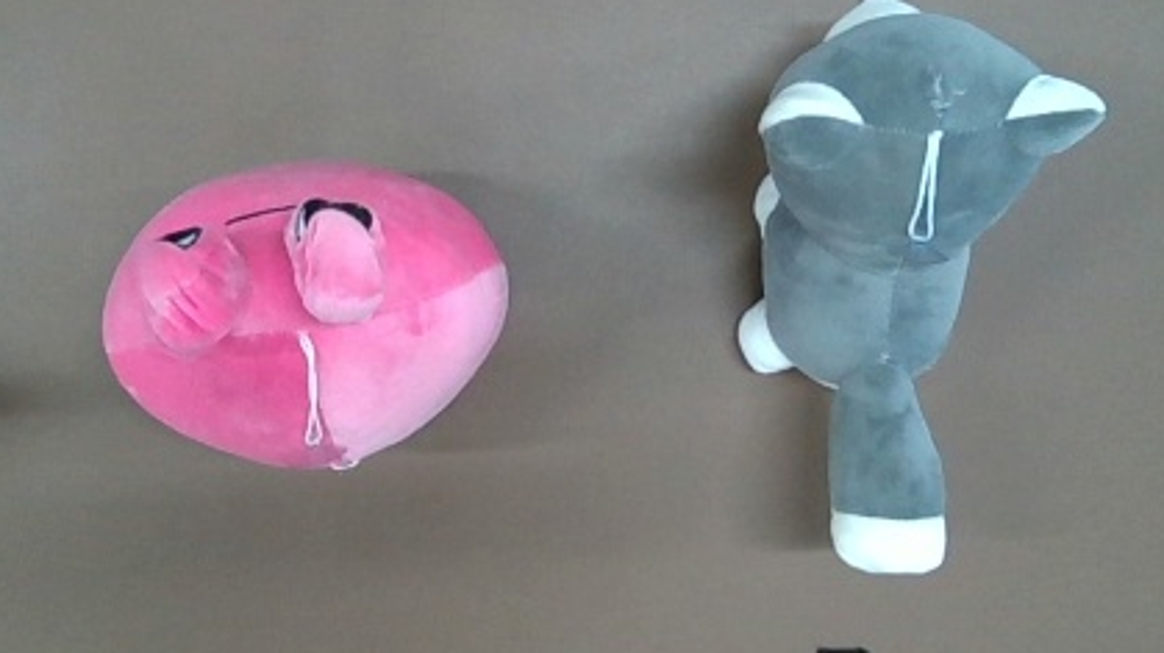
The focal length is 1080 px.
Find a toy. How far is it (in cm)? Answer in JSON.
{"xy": [301, 309], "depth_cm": 44.1}
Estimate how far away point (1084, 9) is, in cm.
58.6
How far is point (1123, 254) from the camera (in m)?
0.60
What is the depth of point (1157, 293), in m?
0.60
